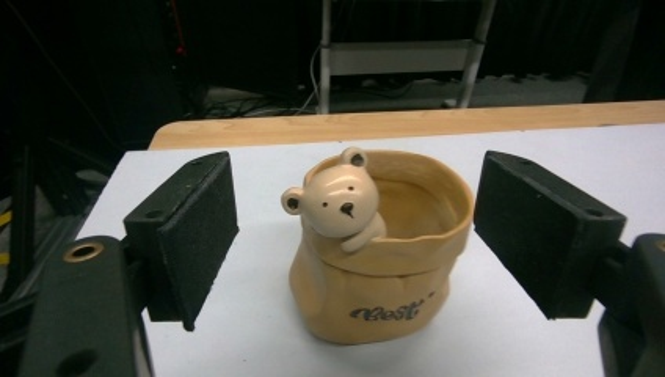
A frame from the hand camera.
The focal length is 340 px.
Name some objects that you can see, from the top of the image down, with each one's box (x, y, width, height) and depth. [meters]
white metal ladder: [317, 0, 179, 115]; 1.667 m
tan ceramic bear pot: [282, 148, 192, 196]; 0.139 m

